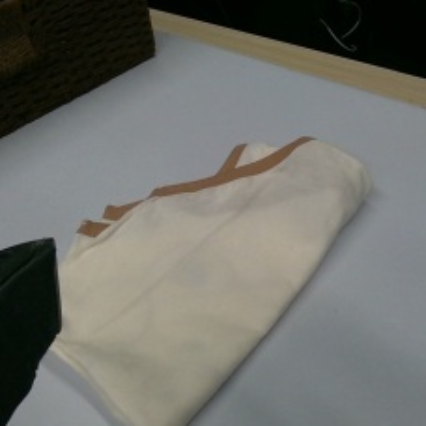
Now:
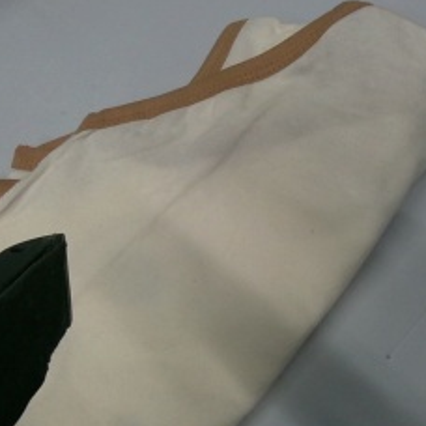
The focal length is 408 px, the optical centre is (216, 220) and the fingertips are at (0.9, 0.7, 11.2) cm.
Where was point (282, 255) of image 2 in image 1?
[275, 259]
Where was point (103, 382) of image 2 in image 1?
[177, 326]
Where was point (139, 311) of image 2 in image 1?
[195, 289]
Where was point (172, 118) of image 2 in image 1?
[208, 192]
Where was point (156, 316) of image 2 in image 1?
[205, 291]
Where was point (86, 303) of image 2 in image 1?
[162, 286]
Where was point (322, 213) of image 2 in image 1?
[296, 238]
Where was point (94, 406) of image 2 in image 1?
[172, 338]
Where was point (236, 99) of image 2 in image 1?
[245, 183]
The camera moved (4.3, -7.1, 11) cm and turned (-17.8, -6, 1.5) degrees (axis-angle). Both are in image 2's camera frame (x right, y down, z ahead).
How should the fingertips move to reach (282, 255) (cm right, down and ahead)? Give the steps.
Same point in image 1: (275, 259)
Lens distortion: small
Without the rotation = (275, 259) rotated by (17.8, 6, -1.5) degrees = (321, 128)
Shift in y = 128 - 255 = -127 px
Pixels from centre = 128 - 220 = -92 px
Depth = (focal length * move down - pixels from centre * move ahead) / shift = (408 * (-7.1) - (-92) * 11) / (-127) = (-2896.8 - (-1012)) / (-127) = -1884.8 / (-127) = 14.8 cm
Right of the camera = (x - centre x) * depth / focal length = (282 - 216) * 14.8 / 408 = 2.4 cm
Down from the camera = (y - centre y) * depth / focal length = (255 - 220) * 14.8 / 408 = 1.3 cm
Offset = (right, down, depth) - fingertips = (2.4, 1.3, 14.8) - (0.9, 0.7, 11.2) = (1.5, 0.6, 3.6) cm
Would closing now pinch that exact spot? no
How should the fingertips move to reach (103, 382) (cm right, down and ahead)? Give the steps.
Same point in image 1: (177, 326)
Lens distortion: small
Without the rotation = (177, 326) rotated by (17.8, 6, -1.5) degrees = (222, 197)
Shift in y = 197 - 382 = -185 px
Pixels from centre = 197 - 220 = -23 px
Depth = (focal length * move down - pixels from centre * move ahead) / shift = (408 * (-7.1) - (-23) * 11) / (-185) = (-2896.8 - (-253)) / (-185) = -2643.8 / (-185) = 14.3 cm
Right of the camera = (x - centre x) * depth / focal length = (103 - 216) * 14.3 / 408 = -4.0 cm
Down from the camera = (y - centre y) * depth / focal length = (382 - 220) * 14.3 / 408 = 5.7 cm
Offset = (right, down, depth) - fingertips = (-4.0, 5.7, 14.3) - (0.9, 0.7, 11.2) = (-4.9, 5.0, 3.1) cm
Would closing now pinch that exact spot? no
